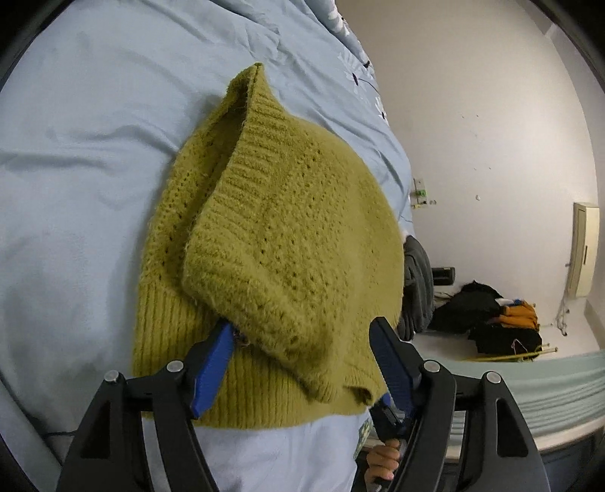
Please tell me the depth of the point at [126, 119] as seen from the camera. Use m. Answer: 0.105 m
Which is further into the scene, the point at [452, 138] or the point at [307, 69]? Answer: the point at [452, 138]
What is the distance between the camera and the point at [200, 307]? Use m. Answer: 0.109 m
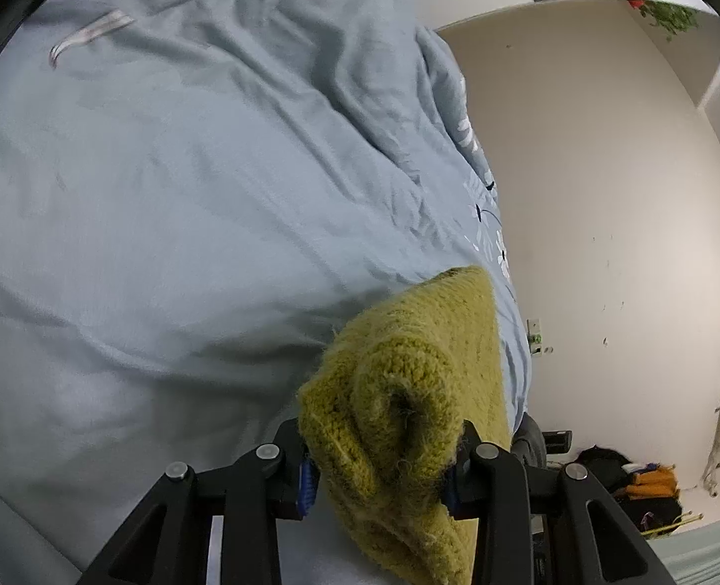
Please tell me the depth of the point at [382, 292] as seen from the camera. Use m. Answer: 0.261 m
Which is further into the scene, the point at [525, 119] or the point at [406, 482]? Answer: the point at [525, 119]
What is the distance between the camera and the point at [225, 88]? Use m. Answer: 0.159 m
